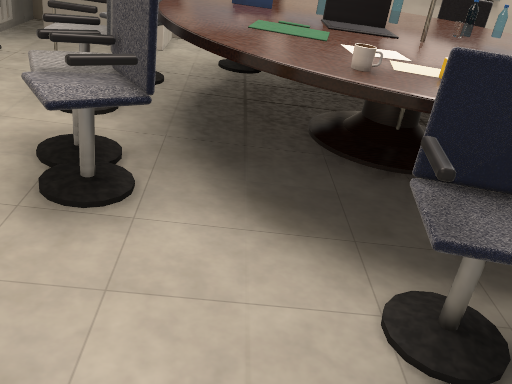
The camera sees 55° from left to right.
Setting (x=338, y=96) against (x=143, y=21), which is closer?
(x=143, y=21)

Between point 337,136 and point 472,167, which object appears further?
point 337,136

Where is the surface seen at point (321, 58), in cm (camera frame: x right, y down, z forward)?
(28.3, -57.7, 211.7)

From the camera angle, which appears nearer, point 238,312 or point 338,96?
point 238,312

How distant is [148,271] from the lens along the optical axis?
1.842m

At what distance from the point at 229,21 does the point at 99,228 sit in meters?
1.346

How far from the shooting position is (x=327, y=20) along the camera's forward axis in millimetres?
3173

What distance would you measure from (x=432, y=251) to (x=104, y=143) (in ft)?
5.890

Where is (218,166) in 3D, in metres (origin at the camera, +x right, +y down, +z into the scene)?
(-0.211, -0.143, 2.755)

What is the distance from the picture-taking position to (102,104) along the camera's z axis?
6.521 ft

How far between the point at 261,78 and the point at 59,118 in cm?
212.0

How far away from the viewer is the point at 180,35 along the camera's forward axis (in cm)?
236.6

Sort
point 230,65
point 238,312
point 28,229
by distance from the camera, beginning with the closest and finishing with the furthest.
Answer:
point 238,312, point 28,229, point 230,65

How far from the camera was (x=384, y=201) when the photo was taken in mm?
2653

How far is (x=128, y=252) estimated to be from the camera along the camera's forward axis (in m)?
1.929

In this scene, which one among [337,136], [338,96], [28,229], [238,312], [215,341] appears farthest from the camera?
[338,96]

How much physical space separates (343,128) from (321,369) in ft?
7.110

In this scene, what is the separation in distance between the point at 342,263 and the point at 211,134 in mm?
1451

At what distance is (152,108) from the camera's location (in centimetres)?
346.1

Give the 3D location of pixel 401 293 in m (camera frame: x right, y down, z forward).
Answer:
(0.561, 0.391, 1.889)

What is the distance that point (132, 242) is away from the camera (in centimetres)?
199.3

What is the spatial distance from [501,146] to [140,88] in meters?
1.442

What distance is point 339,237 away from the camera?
2.254m
